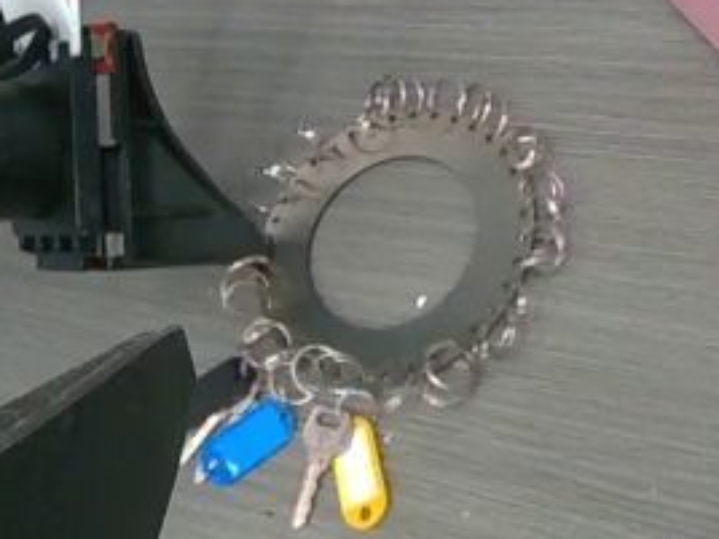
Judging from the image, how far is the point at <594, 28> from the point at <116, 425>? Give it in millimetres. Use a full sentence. The vector from the point at <594, 28> to the point at <116, 425> has a length of 399 millimetres.
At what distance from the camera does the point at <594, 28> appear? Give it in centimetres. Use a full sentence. The point at <594, 28> appears at a camera distance of 48.0 centimetres.
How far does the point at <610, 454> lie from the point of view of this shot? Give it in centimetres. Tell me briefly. The point at <610, 454> sits 40.3 centimetres from the camera.
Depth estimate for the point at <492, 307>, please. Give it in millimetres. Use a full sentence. The range from the camera to the point at <492, 307> is 450 millimetres.
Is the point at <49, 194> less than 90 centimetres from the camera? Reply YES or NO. YES
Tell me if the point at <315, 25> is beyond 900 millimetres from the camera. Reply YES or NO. NO
